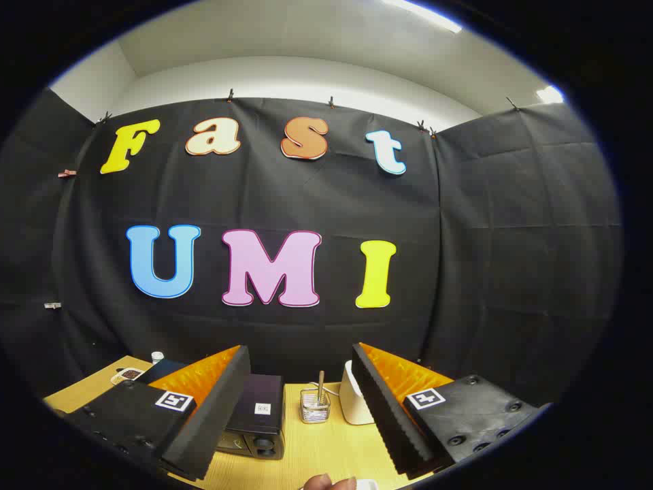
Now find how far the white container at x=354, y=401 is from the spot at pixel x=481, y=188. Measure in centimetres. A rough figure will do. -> 115
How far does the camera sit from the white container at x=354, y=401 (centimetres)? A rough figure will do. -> 42
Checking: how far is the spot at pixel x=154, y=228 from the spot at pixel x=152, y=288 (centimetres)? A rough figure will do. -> 28
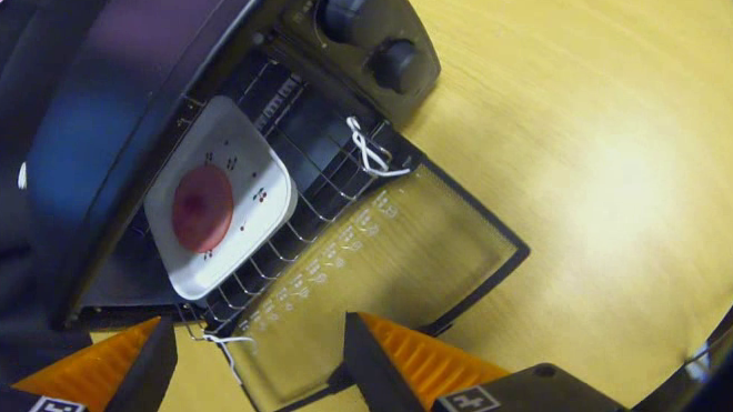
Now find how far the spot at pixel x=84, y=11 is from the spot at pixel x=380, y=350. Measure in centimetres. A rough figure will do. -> 70
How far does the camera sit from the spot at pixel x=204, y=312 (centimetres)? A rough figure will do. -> 31
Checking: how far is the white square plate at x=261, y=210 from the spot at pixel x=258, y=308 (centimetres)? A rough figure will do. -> 15
